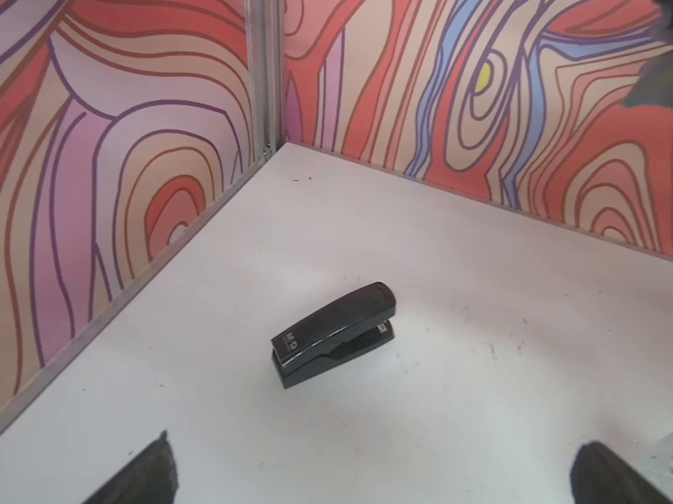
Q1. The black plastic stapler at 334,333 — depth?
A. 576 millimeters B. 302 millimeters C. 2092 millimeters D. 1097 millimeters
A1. B.

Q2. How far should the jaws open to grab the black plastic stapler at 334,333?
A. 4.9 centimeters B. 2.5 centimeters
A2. A.

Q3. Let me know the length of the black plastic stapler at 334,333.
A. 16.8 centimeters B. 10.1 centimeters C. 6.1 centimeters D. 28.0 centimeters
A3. B.

